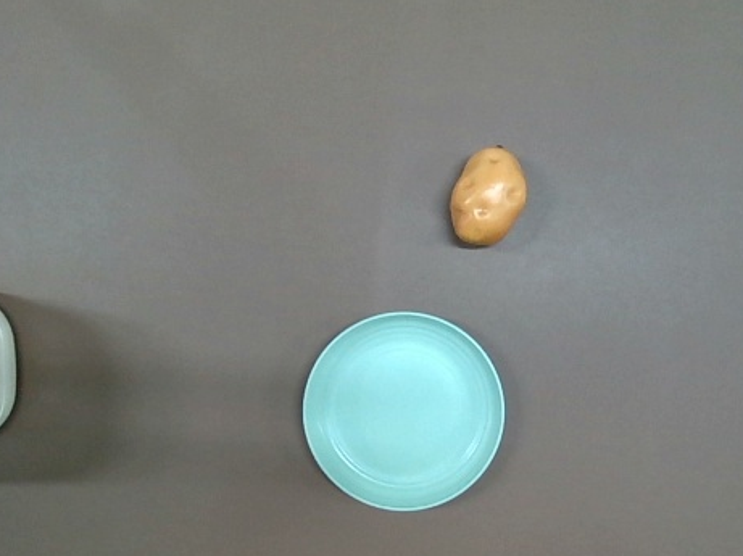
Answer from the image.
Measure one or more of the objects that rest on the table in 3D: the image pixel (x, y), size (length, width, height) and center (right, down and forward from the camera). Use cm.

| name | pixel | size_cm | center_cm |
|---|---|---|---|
| turquoise plate | [403, 411] | [19.3, 19.2, 2.0] | [3.2, 13.4, 61.2] |

